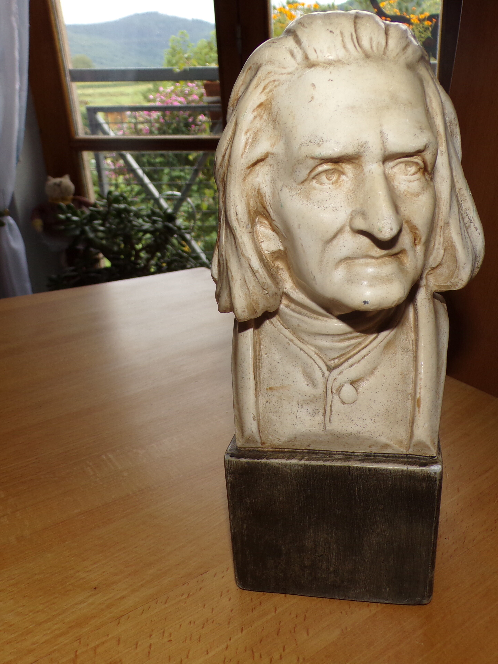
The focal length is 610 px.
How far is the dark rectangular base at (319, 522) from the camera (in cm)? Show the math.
Edge pixels: (229, 522), (439, 522)
True span: about 13.4 cm
Span in pixels = 439 - 229 = 210 px
Depth = focal length * true span / span in pixels = 610 * 13.4 / 210 = 38.9 cm
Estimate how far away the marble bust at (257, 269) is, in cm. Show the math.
Edge pixels: (357, 11), (340, 452)
True span: about 23.9 cm
Span in pixels = sqrt((357 - 340)^2 + (452 - 11)^2) = 441 px
Depth = focal length * true span / span in pixels = 610 * 23.9 / 441 = 33.1 cm
